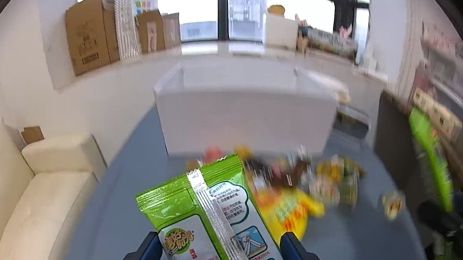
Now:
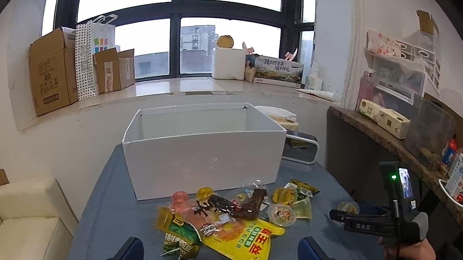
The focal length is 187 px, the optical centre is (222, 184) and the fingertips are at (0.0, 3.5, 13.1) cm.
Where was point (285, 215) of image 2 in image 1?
[328, 191]
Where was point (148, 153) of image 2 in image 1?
[183, 103]
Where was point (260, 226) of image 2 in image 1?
[298, 199]
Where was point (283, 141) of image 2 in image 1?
[333, 111]
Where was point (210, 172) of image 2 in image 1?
[250, 133]
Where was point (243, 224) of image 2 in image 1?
[279, 192]
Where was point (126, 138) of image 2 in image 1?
[162, 90]
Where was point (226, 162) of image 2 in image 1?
[269, 126]
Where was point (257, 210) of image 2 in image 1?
[297, 179]
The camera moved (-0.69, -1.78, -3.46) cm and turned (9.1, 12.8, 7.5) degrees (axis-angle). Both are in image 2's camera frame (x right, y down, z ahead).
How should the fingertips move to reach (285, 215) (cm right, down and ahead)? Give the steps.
In image 1: (328, 191)
Lens distortion: too large to triangulate
Depth by eye ~ 27.7 cm
Right of the camera ~ 9.9 cm
Down from the camera ~ 4.8 cm
From the fingertips = (right, down, depth) - fingertips = (9.9, 4.8, 27.7) - (0.0, 3.5, 13.1) = (9.9, 1.3, 14.6) cm
Would closing now pinch that exact spot? no
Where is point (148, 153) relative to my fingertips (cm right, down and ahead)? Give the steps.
In image 1: (183, 103)
Lens distortion: too large to triangulate
Depth by eye ~ 27.5 cm
Right of the camera ~ -11.6 cm
Down from the camera ~ -4.8 cm
From the fingertips = (right, down, depth) - fingertips = (-11.6, -4.8, 27.5) - (0.0, 3.5, 13.1) = (-11.6, -8.3, 14.4) cm
Would closing now pinch that exact spot? no
